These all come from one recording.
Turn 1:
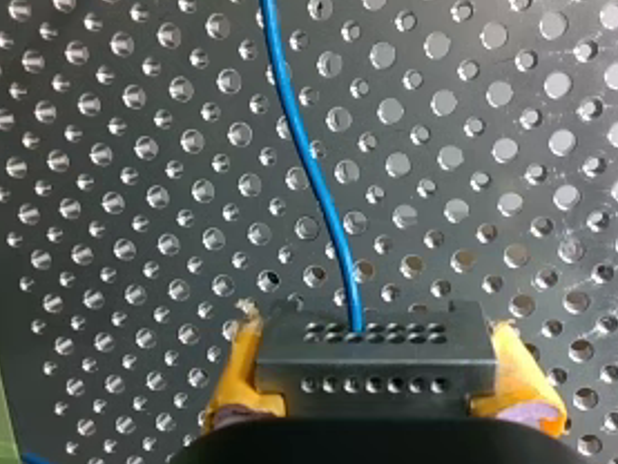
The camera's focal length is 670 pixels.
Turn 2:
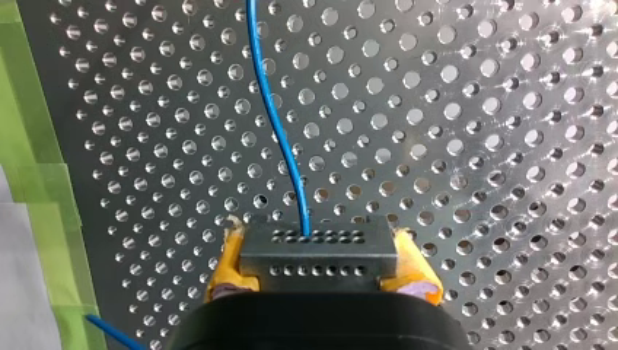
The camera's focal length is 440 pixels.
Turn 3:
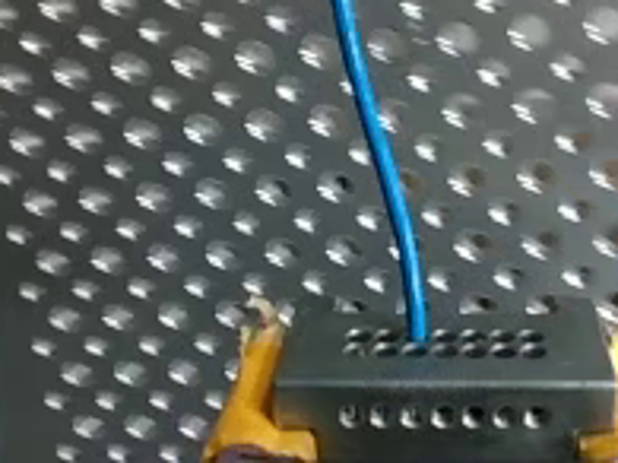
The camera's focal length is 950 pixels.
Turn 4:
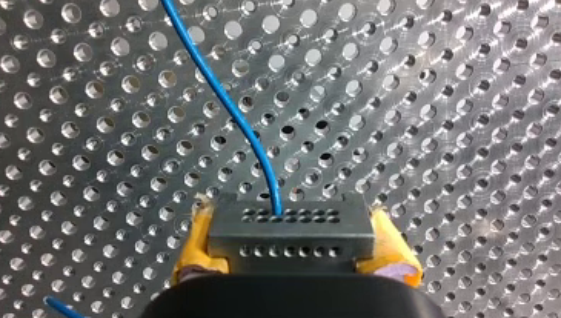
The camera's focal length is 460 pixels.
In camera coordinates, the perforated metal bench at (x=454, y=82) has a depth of 257 mm.
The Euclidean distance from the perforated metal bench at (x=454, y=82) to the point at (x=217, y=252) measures 192 mm.
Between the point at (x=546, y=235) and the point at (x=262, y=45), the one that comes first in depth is the point at (x=262, y=45).
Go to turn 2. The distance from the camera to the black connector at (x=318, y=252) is 113 mm.
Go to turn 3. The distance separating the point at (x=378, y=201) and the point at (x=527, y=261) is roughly 47 mm.
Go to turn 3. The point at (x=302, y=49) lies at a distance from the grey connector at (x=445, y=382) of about 179 mm.
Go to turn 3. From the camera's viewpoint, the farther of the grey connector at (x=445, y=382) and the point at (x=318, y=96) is the point at (x=318, y=96).
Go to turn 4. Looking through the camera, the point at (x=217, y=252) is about 115 mm away.
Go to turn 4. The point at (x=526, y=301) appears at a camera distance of 312 mm.
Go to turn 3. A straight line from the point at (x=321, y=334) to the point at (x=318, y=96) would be 163 mm long.
